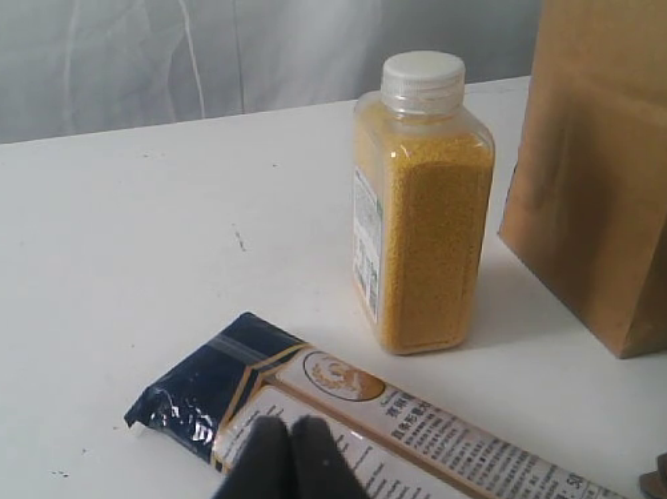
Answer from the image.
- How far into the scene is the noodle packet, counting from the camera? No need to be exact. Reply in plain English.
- The depth is 0.27 meters.
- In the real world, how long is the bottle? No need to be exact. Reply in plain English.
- I'd say 0.16 meters.
